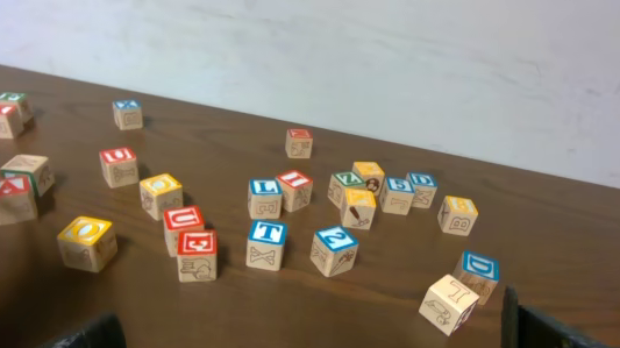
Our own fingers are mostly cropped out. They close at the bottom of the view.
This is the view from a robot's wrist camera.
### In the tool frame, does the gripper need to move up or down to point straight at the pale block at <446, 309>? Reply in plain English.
To aim directly at the pale block at <446, 309>, the end effector must shift, in its own frame, down.

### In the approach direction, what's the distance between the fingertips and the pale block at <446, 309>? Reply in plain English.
The approach-axis offset between the TCP and the pale block at <446, 309> is 16.4 cm.

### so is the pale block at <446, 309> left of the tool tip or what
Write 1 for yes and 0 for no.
0

